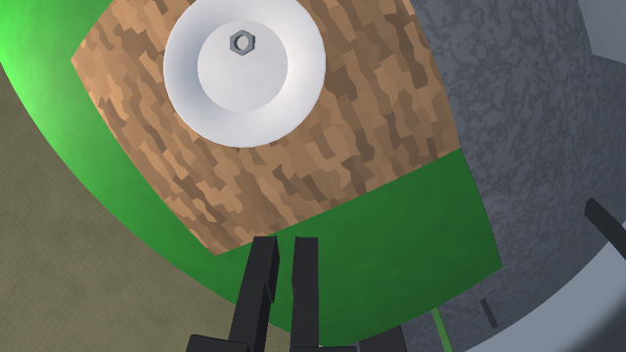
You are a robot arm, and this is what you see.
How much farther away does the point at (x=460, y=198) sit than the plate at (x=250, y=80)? 3.6 inches
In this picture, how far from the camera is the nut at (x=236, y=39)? 9.3 inches
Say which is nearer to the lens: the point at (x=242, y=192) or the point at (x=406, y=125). the point at (x=406, y=125)
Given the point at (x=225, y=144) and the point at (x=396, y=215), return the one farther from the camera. the point at (x=396, y=215)
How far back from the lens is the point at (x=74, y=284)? 11.7 inches
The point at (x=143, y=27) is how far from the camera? 8.9 inches
